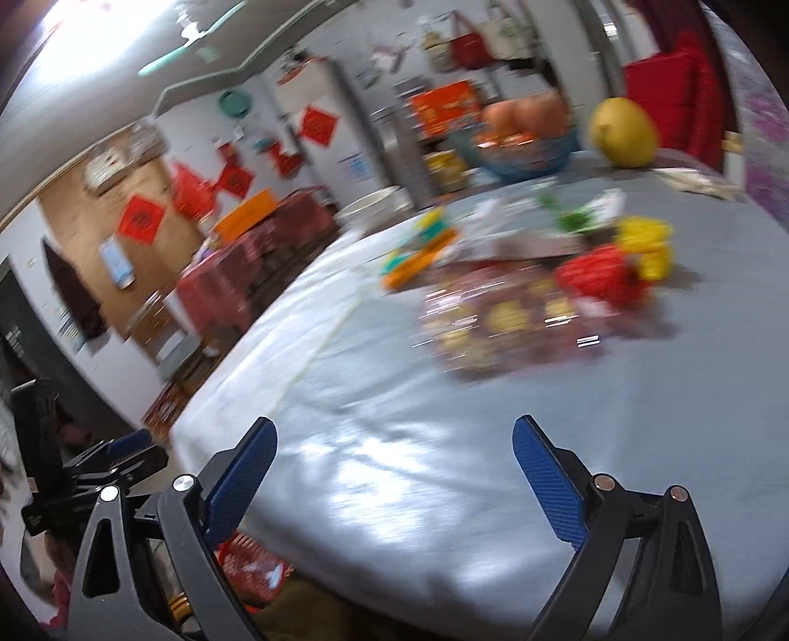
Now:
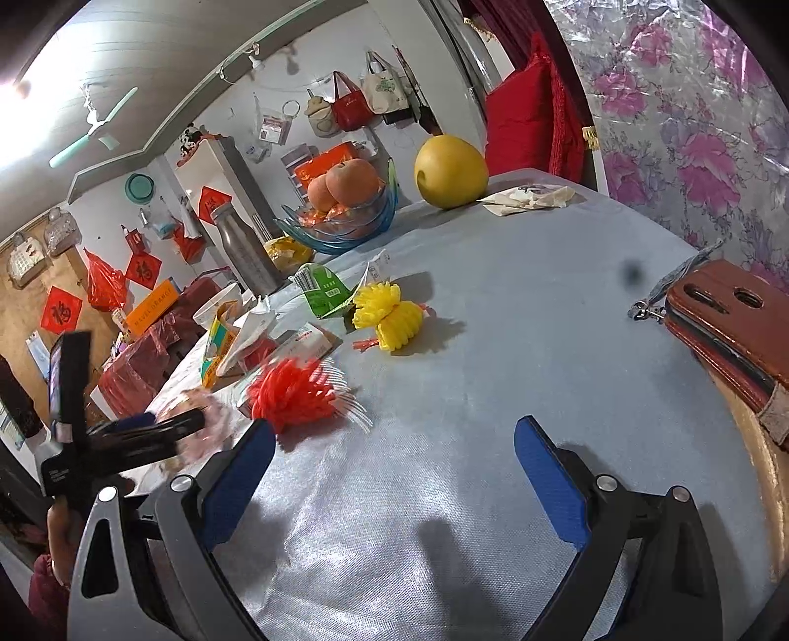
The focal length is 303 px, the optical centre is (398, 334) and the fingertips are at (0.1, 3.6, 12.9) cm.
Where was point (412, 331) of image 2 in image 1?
[669, 268]
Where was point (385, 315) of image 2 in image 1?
[662, 247]
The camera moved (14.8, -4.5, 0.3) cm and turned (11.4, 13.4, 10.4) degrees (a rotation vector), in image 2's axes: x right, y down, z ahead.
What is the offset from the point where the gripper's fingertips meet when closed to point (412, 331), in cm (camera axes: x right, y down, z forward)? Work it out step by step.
In image 1: (669, 268)
Lens distortion: too large to triangulate
Estimated depth ≈ 21.4 cm
Right of the camera = (x - centre x) * depth / focal length = (412 - 398) * 21.4 / 303 = 1.0 cm
Down from the camera = (y - centre y) * depth / focal length = (331 - 334) * 21.4 / 303 = -0.2 cm
From the fingertips = (right, down, depth) - fingertips = (1.0, -0.2, 21.4) - (0.1, 3.6, 12.9) = (0.9, -3.8, 8.5) cm
Is that point where the fingertips would close? no
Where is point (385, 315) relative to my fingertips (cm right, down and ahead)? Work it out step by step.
In image 1: (662, 247)
Lens distortion: too large to triangulate
Estimated depth ≈ 20.5 cm
Right of the camera = (x - centre x) * depth / focal length = (385 - 398) * 20.5 / 303 = -0.9 cm
Down from the camera = (y - centre y) * depth / focal length = (315 - 334) * 20.5 / 303 = -1.3 cm
From the fingertips = (right, down, depth) - fingertips = (-0.9, -1.3, 20.5) - (0.1, 3.6, 12.9) = (-1.0, -4.9, 7.6) cm
Is that point where the fingertips would close? no
